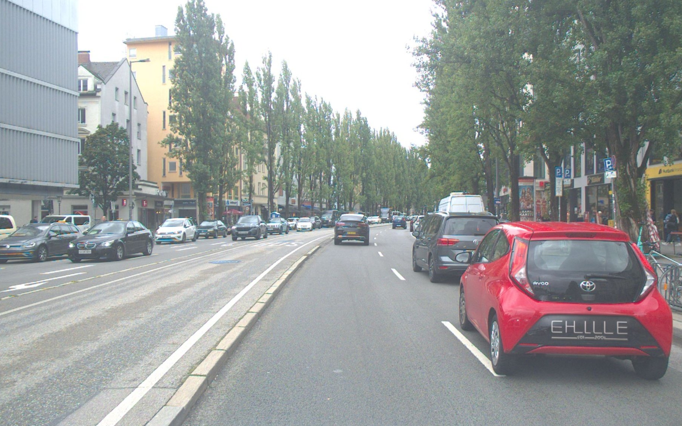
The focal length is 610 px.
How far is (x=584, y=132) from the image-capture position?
22608 millimetres

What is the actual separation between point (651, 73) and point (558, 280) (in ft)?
49.5

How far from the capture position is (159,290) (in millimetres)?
11288

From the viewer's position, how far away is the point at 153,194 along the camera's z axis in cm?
7517

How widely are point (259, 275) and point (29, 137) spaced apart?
4212 centimetres

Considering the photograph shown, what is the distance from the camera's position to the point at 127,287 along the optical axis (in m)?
12.0

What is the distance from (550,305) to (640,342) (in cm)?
81

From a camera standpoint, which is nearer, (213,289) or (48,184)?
(213,289)

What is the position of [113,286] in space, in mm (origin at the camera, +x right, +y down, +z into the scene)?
(-4535, 1408, 12168)

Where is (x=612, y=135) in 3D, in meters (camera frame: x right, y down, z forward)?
(9.78, -2.67, 21.65)

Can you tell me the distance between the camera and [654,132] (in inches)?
745

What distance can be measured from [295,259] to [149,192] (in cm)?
5847

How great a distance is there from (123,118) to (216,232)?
3303 cm

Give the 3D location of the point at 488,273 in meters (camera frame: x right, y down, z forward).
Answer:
(1.66, 0.65, 6.76)

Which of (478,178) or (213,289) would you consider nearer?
(213,289)

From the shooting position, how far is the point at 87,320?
26.3ft

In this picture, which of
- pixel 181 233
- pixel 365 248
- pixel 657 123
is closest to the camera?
pixel 657 123

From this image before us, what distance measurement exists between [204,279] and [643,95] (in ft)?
49.8

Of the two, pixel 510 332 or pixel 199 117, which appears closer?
pixel 510 332

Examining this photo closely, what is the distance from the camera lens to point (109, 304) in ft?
31.7

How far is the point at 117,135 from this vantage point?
63619mm

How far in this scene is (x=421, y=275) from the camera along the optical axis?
15955 millimetres

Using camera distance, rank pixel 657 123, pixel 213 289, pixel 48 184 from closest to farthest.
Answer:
pixel 213 289
pixel 657 123
pixel 48 184
